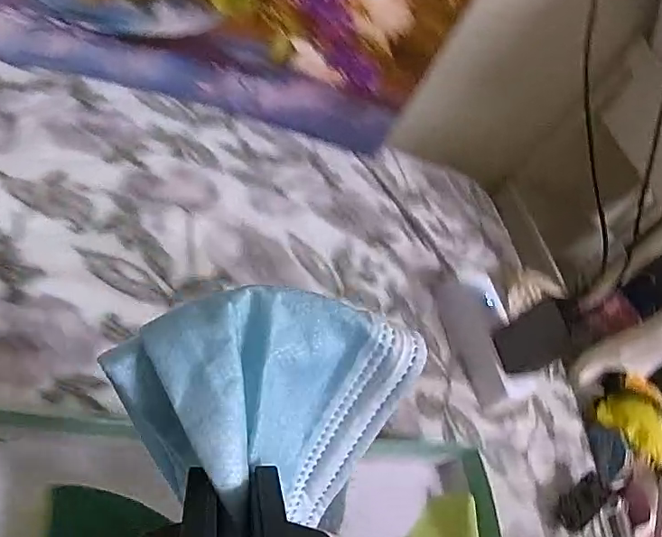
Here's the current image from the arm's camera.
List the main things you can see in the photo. Face mask, black gripper jaws, floral fabric, colourful picture, dark cables, green-edged tray
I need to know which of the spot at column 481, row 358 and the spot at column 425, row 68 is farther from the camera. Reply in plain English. I'd go with the spot at column 425, row 68.
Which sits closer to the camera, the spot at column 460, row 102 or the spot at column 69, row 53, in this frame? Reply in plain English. The spot at column 69, row 53 sits closer.
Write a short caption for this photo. Gripper at work above a floral-patterned surface
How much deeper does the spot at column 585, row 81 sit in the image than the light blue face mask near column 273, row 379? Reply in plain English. 47.7 centimeters.
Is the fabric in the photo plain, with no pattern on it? No, it has a pattern of flowers and leaves.
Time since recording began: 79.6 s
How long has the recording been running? 79.6 s
